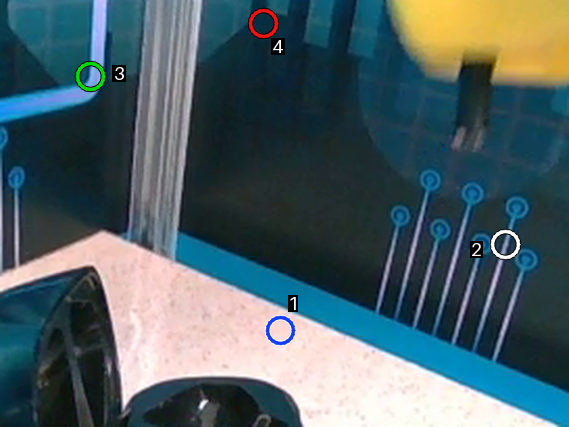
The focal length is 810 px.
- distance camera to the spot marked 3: 0.718 metres
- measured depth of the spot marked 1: 0.681 metres
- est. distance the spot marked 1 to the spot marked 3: 0.281 metres
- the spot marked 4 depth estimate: 0.732 metres
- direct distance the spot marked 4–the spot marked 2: 0.282 metres
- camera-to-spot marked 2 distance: 0.672 metres
